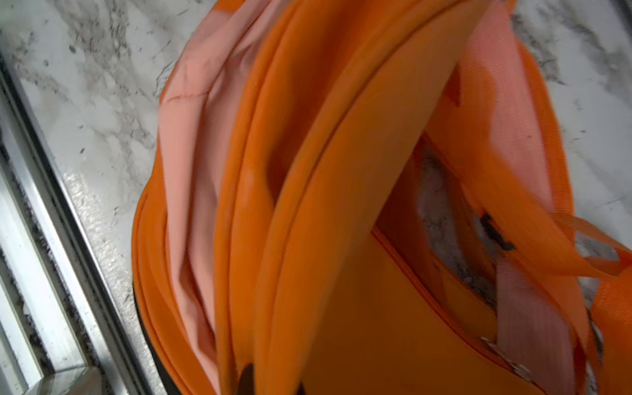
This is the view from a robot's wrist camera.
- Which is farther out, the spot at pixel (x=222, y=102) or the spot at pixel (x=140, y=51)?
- The spot at pixel (x=140, y=51), by depth.
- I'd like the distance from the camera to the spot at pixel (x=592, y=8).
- About 37.4cm from the camera.
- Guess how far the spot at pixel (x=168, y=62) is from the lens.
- Approximately 26.4cm.
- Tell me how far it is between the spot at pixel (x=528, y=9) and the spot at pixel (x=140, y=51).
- 36.0cm
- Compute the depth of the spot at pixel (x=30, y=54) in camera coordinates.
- Roughly 23.8cm from the viewpoint.
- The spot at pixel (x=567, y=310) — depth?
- Close to 26.1cm.
